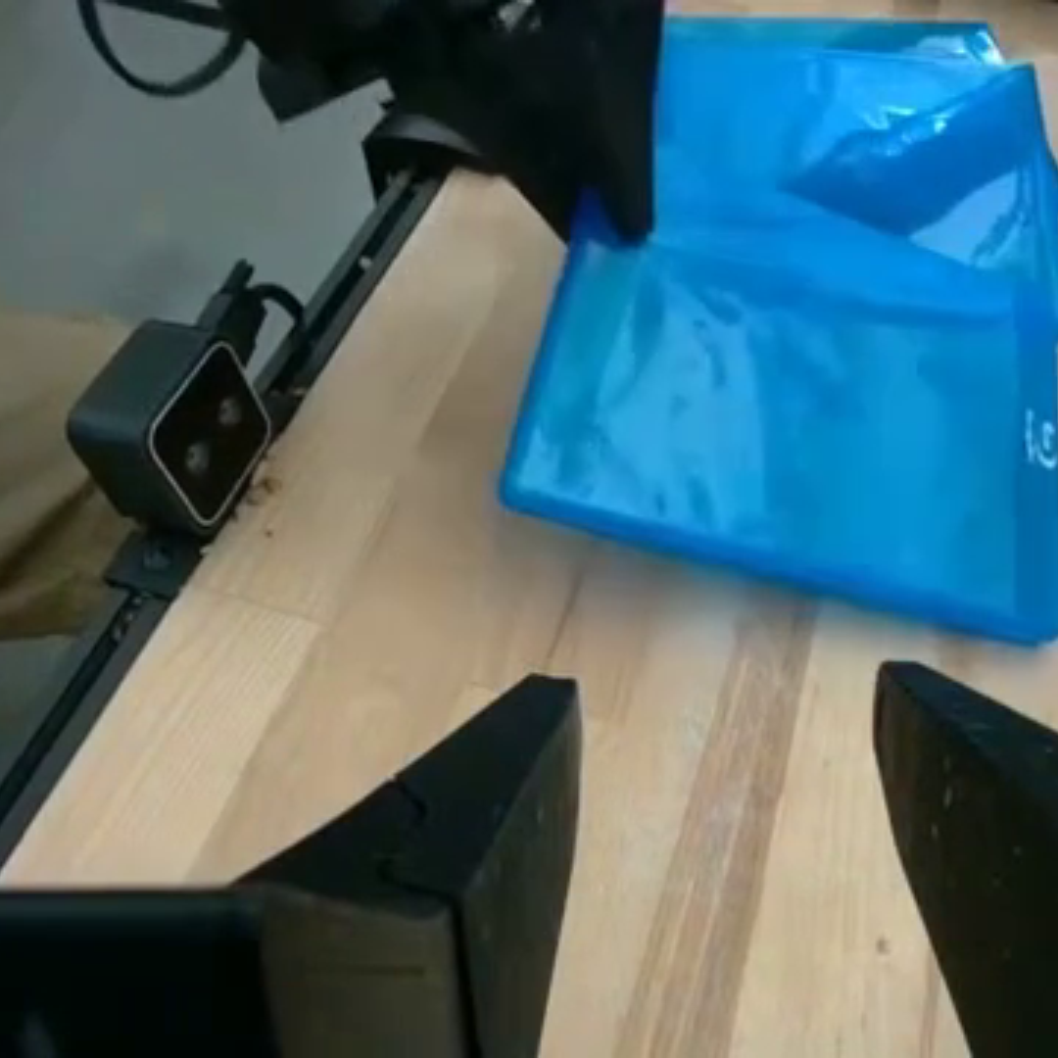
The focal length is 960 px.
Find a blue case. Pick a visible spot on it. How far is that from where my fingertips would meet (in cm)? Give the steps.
Where the fingertips would meet: pixel (732, 697), depth ≈ 10.9 cm
Blue case: pixel (789, 421), depth ≈ 29.9 cm
Forward = object depth - fingertip depth = 29.9 - 10.9 = 19.0 cm
Right of the fingertips ≈ 3.6 cm
Down from the fingertips ≈ -5.4 cm
Distance = √(forward² + right² + down²) = √(19.0² + 3.6² + (-5.4)²) = 20.1 cm
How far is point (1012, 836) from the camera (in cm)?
7.6
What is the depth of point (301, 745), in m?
0.26
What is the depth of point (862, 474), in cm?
29.7
